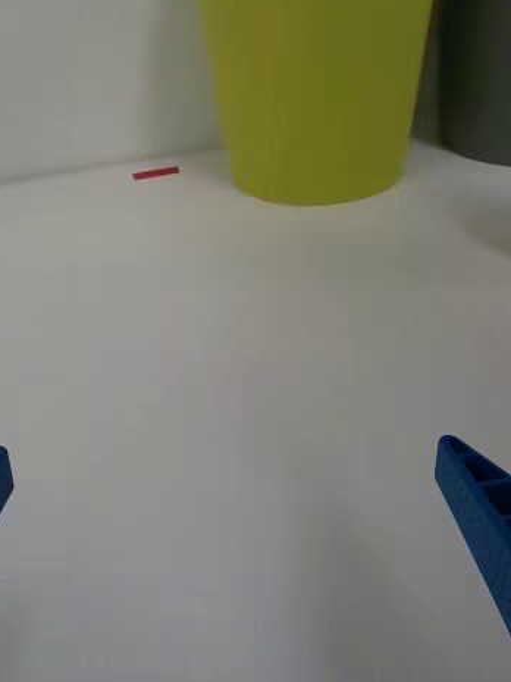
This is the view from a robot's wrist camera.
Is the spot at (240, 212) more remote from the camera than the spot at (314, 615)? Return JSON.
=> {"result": true}
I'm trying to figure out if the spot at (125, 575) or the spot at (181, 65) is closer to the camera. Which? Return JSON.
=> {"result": "spot at (125, 575)"}
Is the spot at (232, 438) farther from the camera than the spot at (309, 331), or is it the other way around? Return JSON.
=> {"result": "spot at (309, 331)"}
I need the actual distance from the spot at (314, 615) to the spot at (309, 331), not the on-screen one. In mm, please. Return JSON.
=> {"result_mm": 170}
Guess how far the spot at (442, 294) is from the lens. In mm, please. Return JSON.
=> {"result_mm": 363}
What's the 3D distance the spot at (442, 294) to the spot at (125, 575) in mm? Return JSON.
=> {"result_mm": 246}
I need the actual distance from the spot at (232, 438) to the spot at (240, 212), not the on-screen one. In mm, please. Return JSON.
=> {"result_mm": 253}
